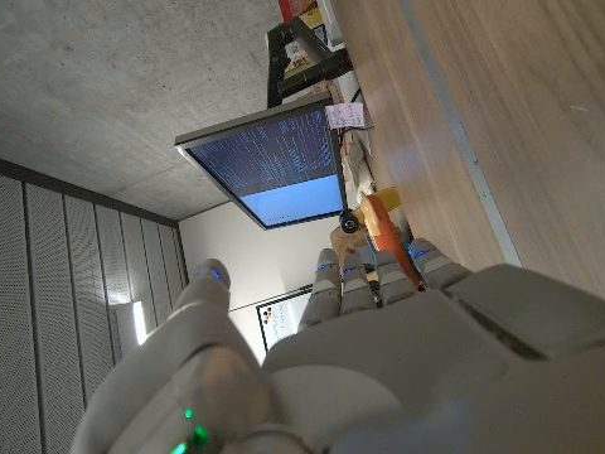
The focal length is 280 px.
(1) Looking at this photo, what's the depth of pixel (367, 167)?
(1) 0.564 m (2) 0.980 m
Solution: (2)
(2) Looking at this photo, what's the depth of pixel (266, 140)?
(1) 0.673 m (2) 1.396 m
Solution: (1)
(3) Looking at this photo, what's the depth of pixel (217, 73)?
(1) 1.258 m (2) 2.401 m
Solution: (1)
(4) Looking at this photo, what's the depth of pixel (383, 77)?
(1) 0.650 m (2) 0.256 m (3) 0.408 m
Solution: (3)
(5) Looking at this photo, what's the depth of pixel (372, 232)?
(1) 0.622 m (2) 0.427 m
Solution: (1)
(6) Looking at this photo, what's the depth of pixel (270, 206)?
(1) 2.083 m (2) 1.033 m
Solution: (2)
